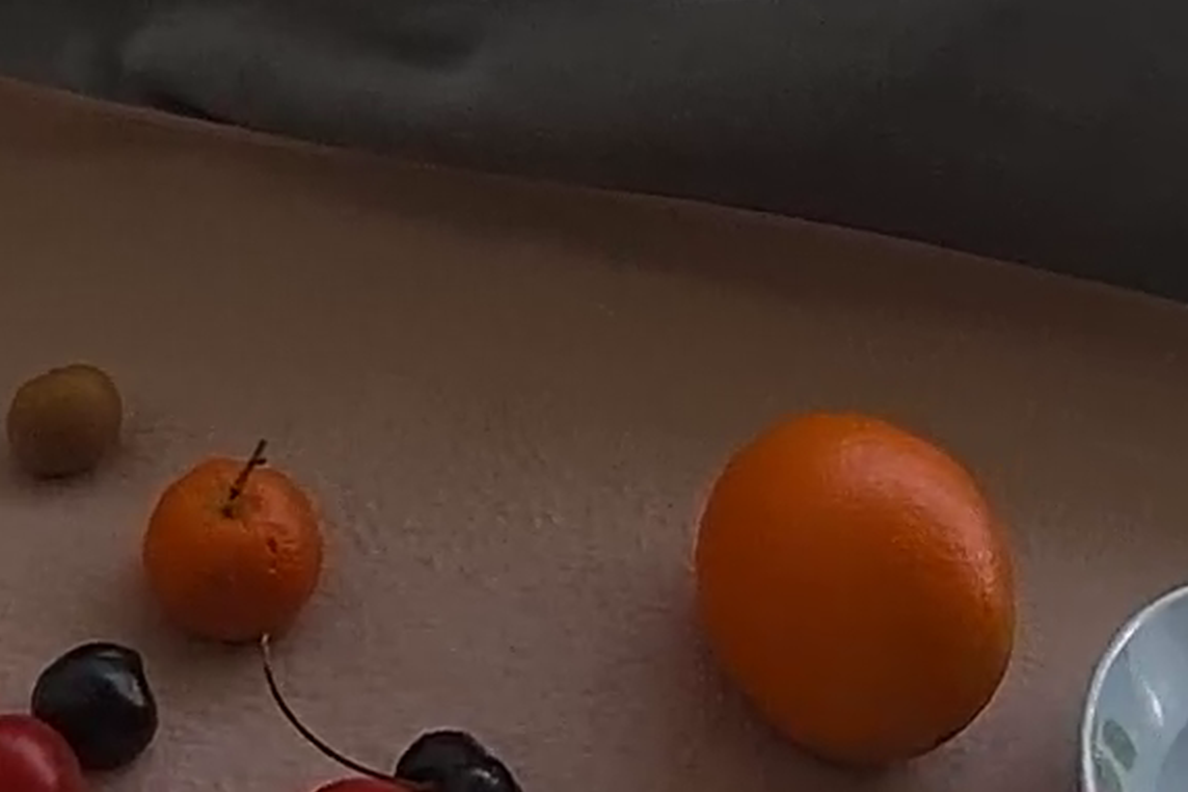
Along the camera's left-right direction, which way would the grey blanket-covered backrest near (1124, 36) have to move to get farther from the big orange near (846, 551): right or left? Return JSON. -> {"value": "right"}
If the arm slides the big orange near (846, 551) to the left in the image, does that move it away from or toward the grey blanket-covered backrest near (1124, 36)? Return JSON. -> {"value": "away from"}
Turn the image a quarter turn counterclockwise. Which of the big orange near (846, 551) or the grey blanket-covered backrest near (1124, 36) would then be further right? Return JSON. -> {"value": "the big orange"}
